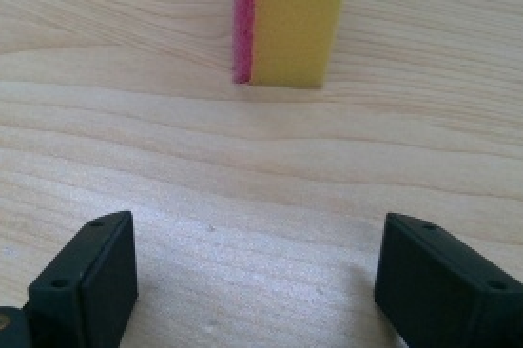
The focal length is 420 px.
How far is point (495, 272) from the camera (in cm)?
6.8
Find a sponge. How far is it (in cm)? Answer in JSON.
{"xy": [284, 29], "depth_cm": 12.3}
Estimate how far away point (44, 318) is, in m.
0.065
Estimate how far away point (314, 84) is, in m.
0.141
